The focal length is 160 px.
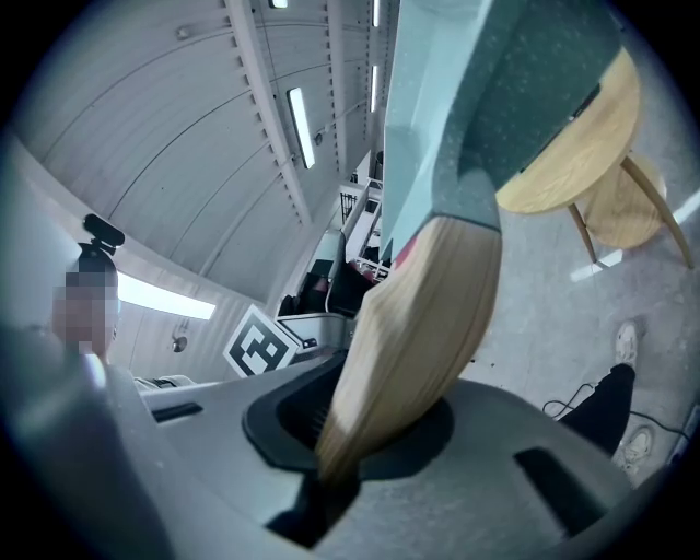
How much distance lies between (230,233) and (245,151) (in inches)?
42.22

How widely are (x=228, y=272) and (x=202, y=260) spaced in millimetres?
485

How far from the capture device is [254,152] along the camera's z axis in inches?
64.94

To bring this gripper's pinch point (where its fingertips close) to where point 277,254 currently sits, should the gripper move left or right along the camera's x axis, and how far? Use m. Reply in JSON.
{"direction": "left", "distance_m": 1.485}

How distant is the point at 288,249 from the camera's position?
3.454m

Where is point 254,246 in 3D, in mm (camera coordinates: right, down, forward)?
(-1577, -491, 2432)

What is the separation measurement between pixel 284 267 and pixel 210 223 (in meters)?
2.005

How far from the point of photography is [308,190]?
10.671 ft

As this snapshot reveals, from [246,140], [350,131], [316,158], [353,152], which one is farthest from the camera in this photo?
[353,152]

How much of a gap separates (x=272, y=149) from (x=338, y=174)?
104.48 inches

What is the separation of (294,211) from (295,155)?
107.4cm

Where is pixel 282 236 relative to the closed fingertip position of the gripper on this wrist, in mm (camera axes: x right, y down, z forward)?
(-1360, -850, 2984)

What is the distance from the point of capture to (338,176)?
4239mm

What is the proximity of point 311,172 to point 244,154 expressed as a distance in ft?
5.550

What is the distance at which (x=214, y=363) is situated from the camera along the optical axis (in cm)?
219.2

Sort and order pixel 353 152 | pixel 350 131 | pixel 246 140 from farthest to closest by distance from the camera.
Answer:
pixel 353 152 > pixel 350 131 > pixel 246 140

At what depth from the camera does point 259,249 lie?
258.6 centimetres

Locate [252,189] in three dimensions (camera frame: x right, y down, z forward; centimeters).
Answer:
(-137.5, -120.6, 192.8)

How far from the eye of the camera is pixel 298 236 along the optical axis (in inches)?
143.37

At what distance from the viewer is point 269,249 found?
285.3cm

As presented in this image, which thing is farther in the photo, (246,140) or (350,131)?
(350,131)

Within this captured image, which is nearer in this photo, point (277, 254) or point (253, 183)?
point (253, 183)

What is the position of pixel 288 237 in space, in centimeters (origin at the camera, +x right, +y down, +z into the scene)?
(-133.0, -81.9, 329.1)

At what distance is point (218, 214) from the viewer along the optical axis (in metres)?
1.600

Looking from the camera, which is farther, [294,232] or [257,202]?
[294,232]

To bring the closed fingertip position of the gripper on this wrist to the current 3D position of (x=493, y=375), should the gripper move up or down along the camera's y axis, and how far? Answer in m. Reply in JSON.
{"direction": "down", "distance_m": 0.642}

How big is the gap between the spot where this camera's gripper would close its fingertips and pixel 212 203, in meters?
2.271
